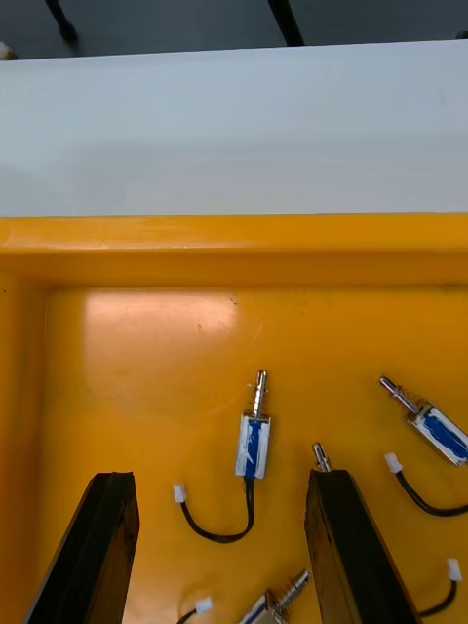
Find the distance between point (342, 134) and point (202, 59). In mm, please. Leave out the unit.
101
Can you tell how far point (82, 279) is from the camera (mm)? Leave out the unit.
203
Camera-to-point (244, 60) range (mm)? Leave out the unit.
239
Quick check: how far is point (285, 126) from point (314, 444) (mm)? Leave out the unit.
183
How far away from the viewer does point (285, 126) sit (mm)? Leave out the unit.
231
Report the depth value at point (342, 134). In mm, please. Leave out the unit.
227
